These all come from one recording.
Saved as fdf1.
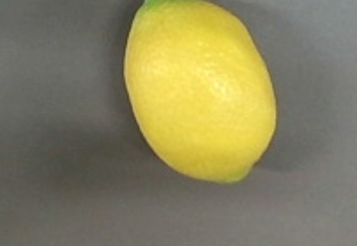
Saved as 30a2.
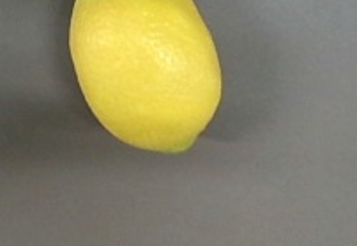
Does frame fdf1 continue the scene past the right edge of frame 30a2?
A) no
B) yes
A
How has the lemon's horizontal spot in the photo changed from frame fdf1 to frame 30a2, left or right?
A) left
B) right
A
